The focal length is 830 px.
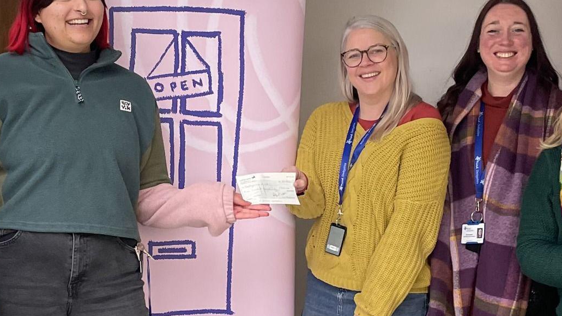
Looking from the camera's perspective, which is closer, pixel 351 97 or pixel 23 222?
pixel 23 222

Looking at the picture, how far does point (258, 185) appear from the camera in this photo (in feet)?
7.48

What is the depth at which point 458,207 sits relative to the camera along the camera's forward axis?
245cm

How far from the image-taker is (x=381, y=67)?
2358 millimetres

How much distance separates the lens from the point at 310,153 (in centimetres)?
253

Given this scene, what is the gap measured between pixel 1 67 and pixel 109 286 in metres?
0.60

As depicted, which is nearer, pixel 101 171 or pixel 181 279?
pixel 101 171

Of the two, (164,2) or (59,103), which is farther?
(164,2)

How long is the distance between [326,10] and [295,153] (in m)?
0.93

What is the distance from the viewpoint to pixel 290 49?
2562mm

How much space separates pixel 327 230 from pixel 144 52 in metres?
0.74

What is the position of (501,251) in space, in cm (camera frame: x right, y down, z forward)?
(63, 27, 238)

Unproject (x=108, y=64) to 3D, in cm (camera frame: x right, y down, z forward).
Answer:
(-45, -24, 215)

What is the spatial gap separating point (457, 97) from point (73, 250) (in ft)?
4.21

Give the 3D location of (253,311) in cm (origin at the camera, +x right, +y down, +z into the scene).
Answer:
(-8, 47, 256)

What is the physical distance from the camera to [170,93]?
2.43 meters

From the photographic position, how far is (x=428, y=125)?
2.33 m

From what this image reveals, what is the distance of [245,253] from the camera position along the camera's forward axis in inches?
100

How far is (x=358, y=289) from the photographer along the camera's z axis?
2339mm

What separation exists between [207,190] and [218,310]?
0.44 meters

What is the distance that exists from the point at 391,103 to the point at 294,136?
0.36 m
